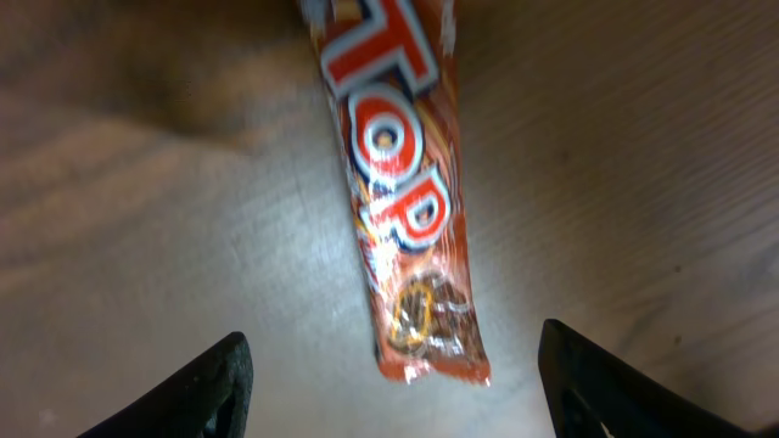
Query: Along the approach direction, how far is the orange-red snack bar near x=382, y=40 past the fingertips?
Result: Roughly 48mm.
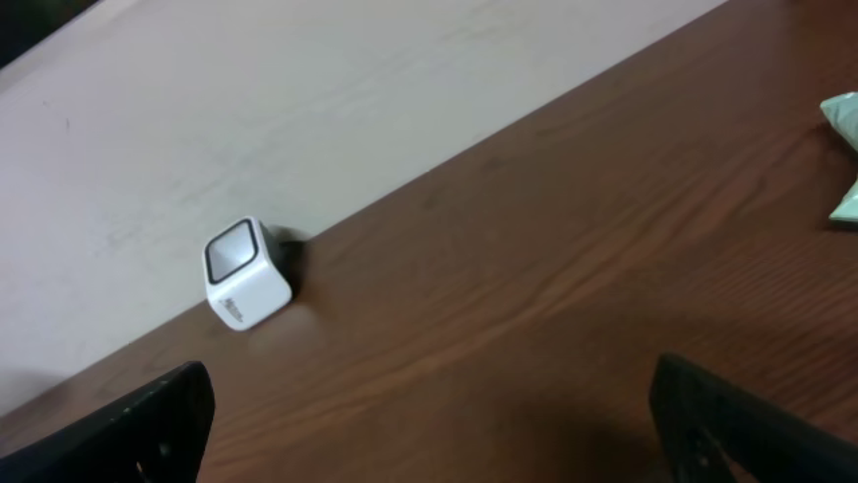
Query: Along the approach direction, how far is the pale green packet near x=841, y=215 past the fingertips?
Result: Roughly 163mm.
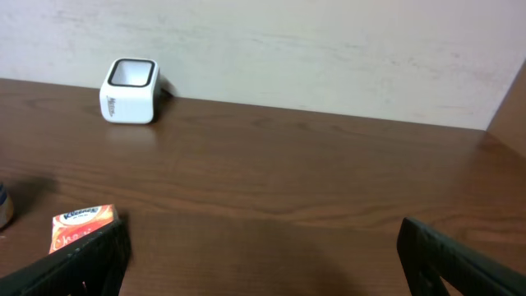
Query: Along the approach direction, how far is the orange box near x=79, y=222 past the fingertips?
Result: Roughly 124mm.
